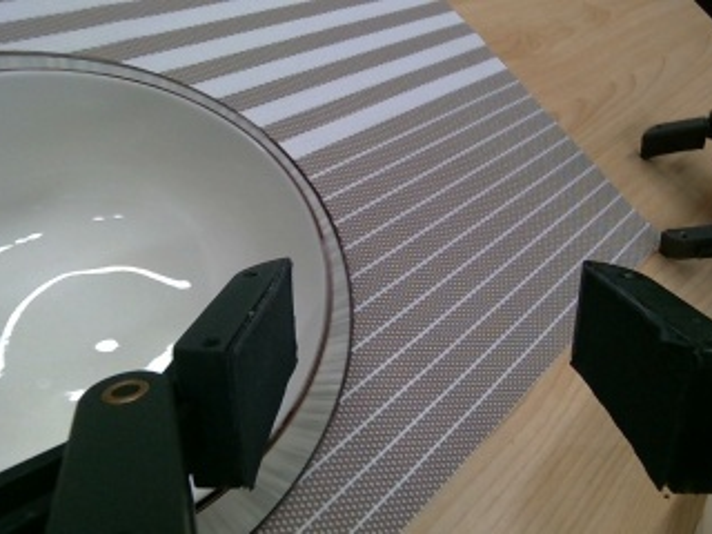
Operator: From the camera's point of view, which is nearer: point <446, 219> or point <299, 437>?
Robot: Closer: point <299, 437>
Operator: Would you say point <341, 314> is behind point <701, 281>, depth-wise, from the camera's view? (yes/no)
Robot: No.
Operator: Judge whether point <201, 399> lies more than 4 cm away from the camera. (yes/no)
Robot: Yes.
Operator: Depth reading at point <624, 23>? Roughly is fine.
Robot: About 41 cm from the camera.
